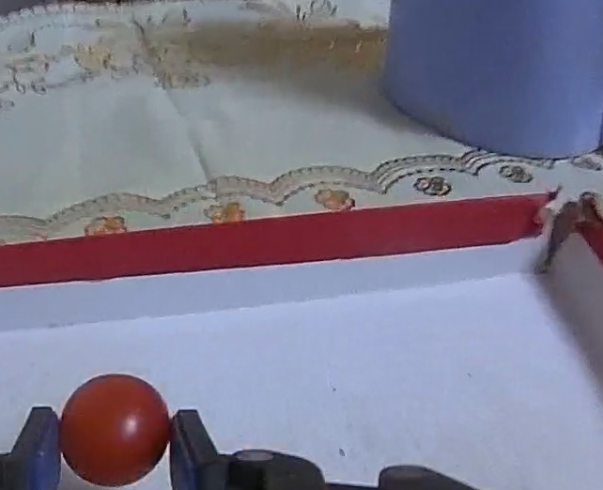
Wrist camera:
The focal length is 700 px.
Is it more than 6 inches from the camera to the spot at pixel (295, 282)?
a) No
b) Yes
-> b)
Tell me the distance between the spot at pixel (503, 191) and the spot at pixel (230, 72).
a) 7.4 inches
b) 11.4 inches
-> a)
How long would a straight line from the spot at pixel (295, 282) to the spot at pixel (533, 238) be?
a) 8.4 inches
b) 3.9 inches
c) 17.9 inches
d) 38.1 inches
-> b)
